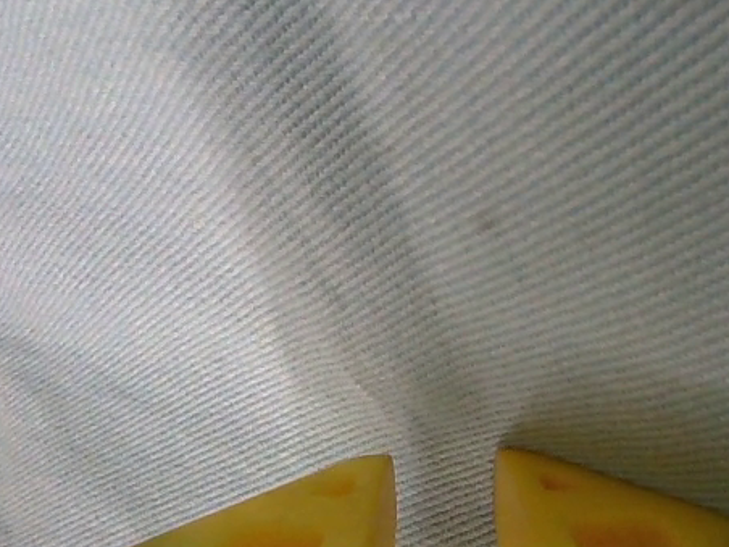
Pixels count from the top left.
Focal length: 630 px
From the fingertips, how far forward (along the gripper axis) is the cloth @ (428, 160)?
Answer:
0.5 cm
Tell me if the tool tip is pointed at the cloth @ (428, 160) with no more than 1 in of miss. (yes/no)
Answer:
no
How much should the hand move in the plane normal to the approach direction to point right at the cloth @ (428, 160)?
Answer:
0.3 cm to the left, then 4.8 cm up
